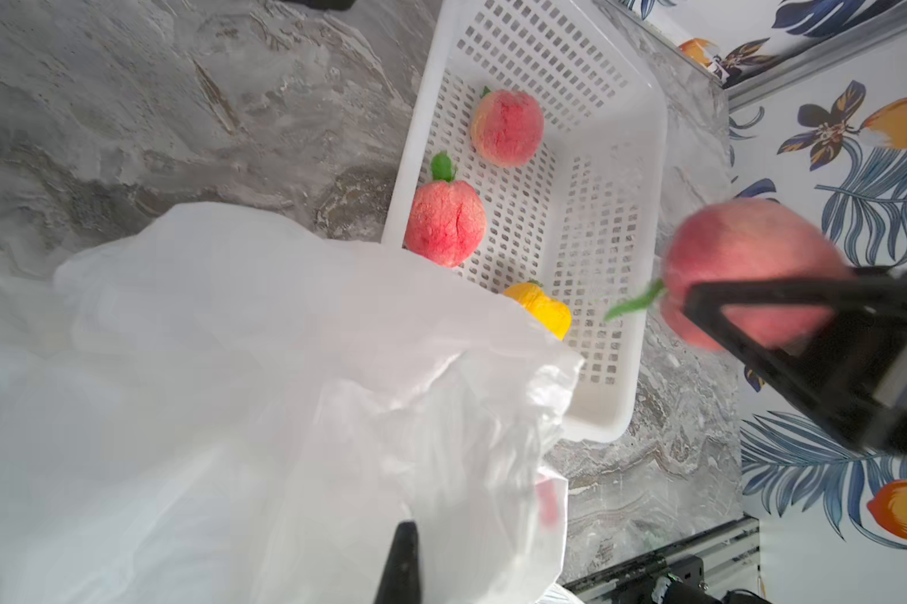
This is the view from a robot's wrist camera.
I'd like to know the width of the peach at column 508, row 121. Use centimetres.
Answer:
7.0
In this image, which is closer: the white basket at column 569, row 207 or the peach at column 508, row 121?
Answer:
peach
